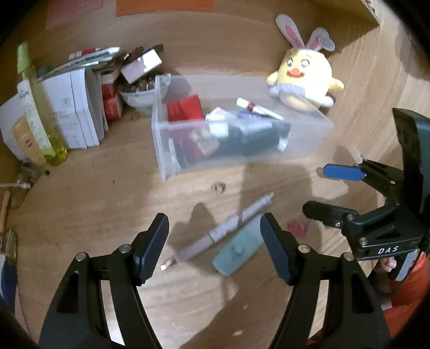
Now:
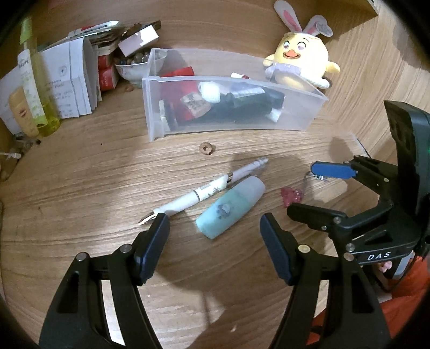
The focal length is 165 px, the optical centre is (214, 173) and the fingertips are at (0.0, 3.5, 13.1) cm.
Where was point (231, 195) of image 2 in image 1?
[242, 237]
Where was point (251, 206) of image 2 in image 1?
[260, 244]
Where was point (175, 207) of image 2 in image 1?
[193, 250]
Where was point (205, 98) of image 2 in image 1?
[214, 135]
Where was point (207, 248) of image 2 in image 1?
[222, 283]
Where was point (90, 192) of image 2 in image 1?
[108, 232]
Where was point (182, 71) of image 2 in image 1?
[188, 100]
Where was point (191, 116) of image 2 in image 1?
[201, 155]
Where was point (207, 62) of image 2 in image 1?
[211, 87]
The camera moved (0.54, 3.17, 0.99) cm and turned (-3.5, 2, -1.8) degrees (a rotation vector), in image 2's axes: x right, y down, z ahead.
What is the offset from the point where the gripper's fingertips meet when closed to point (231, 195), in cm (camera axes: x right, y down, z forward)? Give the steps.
In image 1: (242, 237)
Lens distortion: too large to triangulate
Estimated depth ≈ 13.8 cm
Right of the camera = (x - centre x) × depth / focal length = (231 - 214) × 13.8 / 165 = 1.4 cm
Down from the camera = (y - centre y) × depth / focal length = (195 - 173) × 13.8 / 165 = 1.8 cm
Offset = (right, down, depth) - fingertips = (1.4, 1.8, 13.8) - (0.0, 3.5, 13.1) = (1.4, -1.7, 0.7) cm
Is that point where the fingertips would close? maybe
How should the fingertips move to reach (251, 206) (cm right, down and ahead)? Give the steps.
In image 1: (260, 244)
Lens distortion: too large to triangulate
Estimated depth ≈ 13.9 cm
Right of the camera = (x - centre x) × depth / focal length = (251 - 214) × 13.9 / 165 = 3.1 cm
Down from the camera = (y - centre y) × depth / focal length = (206 - 173) × 13.9 / 165 = 2.8 cm
Offset = (right, down, depth) - fingertips = (3.1, 2.8, 13.9) - (0.0, 3.5, 13.1) = (3.1, -0.7, 0.8) cm
Is that point where the fingertips would close? maybe
